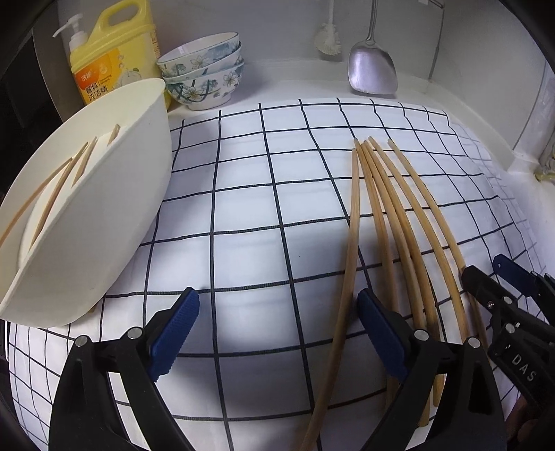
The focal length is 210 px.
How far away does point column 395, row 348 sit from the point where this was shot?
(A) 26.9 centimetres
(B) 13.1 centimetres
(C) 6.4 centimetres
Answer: (C)
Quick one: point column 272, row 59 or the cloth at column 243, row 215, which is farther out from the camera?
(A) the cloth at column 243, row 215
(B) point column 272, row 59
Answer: (B)
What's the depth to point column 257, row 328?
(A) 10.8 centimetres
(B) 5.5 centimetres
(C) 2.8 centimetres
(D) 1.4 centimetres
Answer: (A)
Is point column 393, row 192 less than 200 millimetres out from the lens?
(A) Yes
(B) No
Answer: (A)
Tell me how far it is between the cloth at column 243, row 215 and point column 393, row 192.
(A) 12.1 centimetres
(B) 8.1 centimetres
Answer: (A)
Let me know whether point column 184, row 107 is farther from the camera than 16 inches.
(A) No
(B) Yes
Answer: (A)
